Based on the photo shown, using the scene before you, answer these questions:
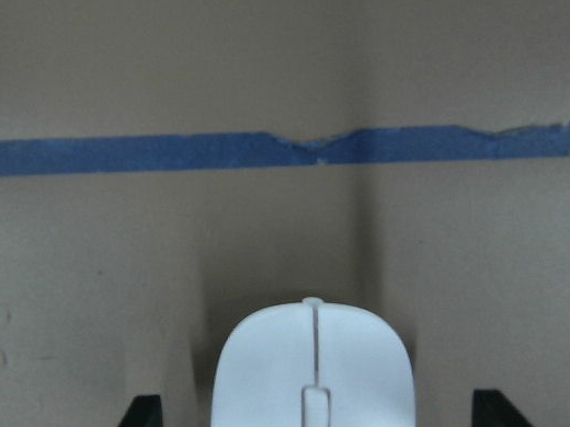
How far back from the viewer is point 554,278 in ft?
0.52

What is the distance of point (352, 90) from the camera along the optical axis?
5.63 inches

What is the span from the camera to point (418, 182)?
0.490 feet

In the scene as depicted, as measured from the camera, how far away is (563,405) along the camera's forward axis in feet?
0.55

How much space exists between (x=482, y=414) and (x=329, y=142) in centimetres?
8.5

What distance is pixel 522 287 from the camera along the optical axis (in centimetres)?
15.8

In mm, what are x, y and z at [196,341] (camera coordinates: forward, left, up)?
(156, 27, -39)

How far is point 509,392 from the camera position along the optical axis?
0.17 m

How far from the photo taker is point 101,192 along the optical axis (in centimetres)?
14.5

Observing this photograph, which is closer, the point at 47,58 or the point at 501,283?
the point at 47,58

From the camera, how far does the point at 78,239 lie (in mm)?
148

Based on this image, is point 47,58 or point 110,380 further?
point 110,380

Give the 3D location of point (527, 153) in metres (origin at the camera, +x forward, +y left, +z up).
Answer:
(0.149, -0.070, 0.017)

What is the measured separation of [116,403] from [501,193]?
5.29 inches

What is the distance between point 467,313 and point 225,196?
0.272 ft

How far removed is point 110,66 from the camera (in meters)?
0.14

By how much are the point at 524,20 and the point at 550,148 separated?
0.04m

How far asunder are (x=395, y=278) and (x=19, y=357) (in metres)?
0.12

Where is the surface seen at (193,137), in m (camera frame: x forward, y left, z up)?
(0.143, 0.026, 0.021)

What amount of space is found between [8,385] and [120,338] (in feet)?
0.13
